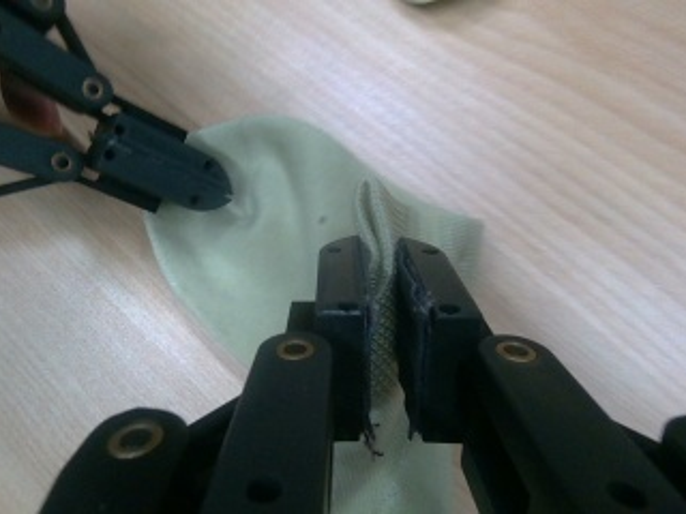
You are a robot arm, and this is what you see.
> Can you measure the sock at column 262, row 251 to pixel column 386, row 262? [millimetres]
50 millimetres.
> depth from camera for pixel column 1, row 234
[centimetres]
16.1 centimetres.
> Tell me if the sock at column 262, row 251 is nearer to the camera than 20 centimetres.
Yep.
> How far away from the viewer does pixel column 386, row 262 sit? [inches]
4.5 inches.
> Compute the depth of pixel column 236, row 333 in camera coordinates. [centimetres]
14.2 centimetres.
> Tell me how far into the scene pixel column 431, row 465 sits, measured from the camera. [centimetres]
11.6 centimetres.
